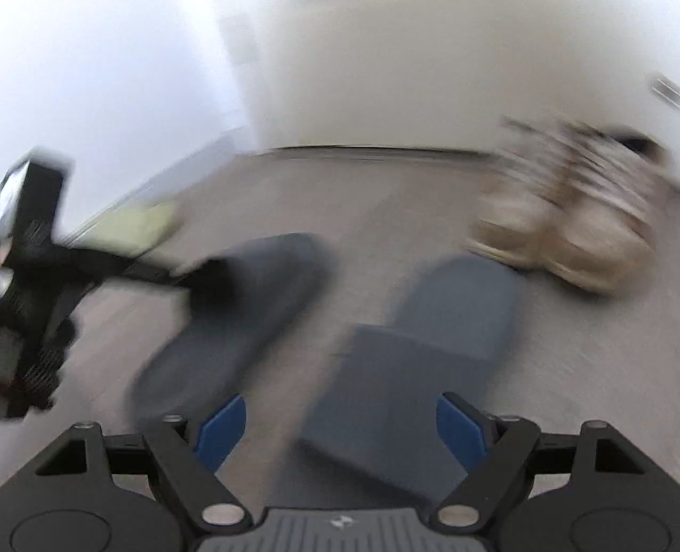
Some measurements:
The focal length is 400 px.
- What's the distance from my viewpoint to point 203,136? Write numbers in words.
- Thirty-one inches
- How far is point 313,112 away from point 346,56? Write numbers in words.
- Six inches
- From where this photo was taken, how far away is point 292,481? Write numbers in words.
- Nine inches
